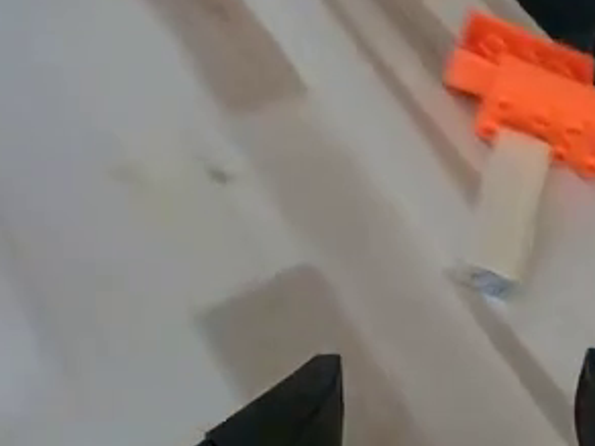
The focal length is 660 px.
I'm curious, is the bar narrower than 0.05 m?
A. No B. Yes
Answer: B
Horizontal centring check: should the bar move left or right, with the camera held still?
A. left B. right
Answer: A
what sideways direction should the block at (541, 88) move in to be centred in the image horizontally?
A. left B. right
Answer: A
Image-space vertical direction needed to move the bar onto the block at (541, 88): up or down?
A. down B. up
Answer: B
